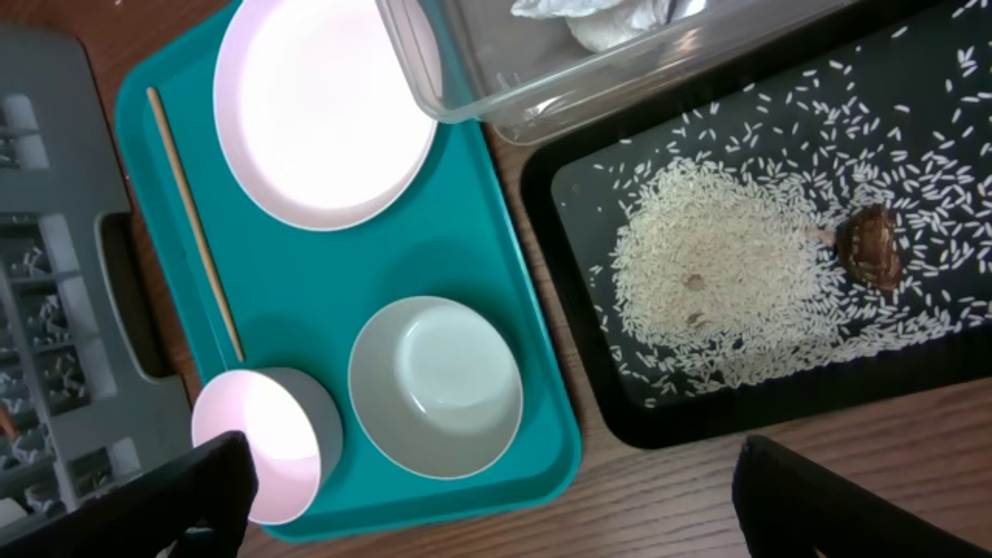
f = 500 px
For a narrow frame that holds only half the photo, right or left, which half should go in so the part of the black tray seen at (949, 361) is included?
right
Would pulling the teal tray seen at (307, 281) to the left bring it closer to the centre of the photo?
no
